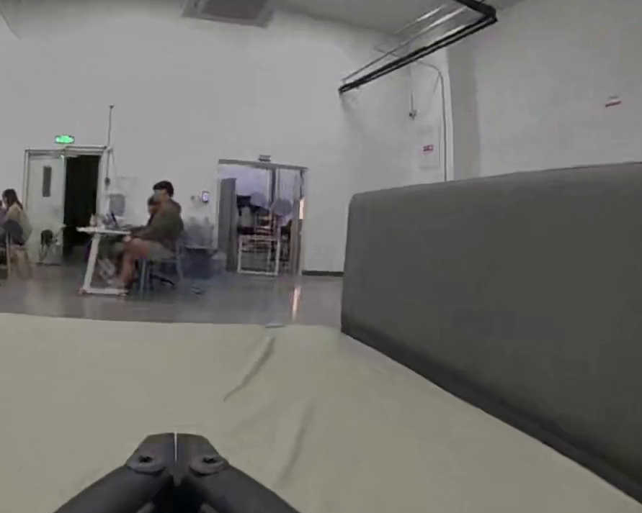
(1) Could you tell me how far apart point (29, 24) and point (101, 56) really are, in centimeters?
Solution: The distance is about 163.8 centimeters.
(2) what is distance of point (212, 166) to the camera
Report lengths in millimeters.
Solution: Depth: 7063 millimeters.
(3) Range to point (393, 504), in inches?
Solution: Roughly 19.9 inches.
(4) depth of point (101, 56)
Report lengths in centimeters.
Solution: 601.7 centimeters, roughly.
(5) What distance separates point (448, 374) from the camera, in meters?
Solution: Its depth is about 0.998 meters.
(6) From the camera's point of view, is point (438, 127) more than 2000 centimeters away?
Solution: No.
